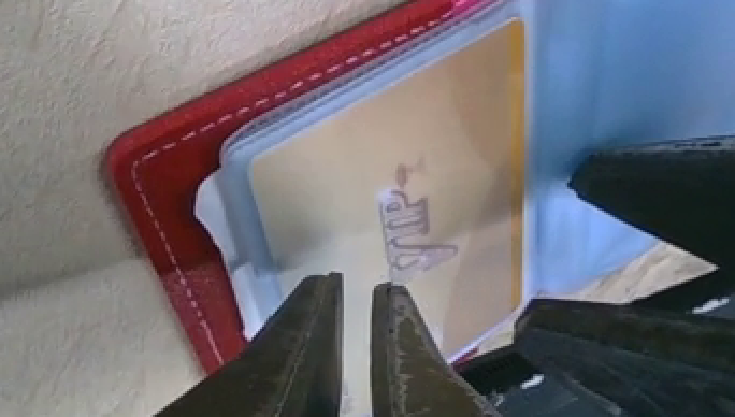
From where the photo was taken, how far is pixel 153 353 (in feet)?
0.548

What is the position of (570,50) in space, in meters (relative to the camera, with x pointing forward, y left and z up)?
(0.165, -0.037, 0.029)

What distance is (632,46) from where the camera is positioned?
0.171m

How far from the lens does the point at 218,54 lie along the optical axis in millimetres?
132

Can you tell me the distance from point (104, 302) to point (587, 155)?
0.320 ft

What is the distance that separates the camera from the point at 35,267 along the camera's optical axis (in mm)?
139

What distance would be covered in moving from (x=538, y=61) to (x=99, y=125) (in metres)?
0.077

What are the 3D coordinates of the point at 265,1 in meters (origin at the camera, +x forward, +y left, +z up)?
(0.131, 0.014, 0.030)

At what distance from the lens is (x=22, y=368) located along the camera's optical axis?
151 millimetres

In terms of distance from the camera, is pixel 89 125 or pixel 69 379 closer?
pixel 89 125

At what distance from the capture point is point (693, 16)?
17.5cm

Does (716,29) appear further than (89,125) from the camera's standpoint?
Yes

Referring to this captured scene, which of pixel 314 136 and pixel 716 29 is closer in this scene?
pixel 314 136

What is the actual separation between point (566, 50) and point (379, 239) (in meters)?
0.048

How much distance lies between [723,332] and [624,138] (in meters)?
0.054

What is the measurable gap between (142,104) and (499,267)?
9.4 cm

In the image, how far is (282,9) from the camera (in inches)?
5.26

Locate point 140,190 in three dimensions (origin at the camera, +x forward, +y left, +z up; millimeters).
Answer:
(137, 33, 3)

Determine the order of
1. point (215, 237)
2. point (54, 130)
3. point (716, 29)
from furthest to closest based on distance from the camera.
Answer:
1. point (716, 29)
2. point (215, 237)
3. point (54, 130)

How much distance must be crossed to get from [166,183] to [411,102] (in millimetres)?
41

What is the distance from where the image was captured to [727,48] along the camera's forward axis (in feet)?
0.613

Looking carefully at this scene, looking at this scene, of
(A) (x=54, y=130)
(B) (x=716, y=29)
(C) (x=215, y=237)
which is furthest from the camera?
(B) (x=716, y=29)

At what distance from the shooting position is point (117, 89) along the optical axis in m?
0.127
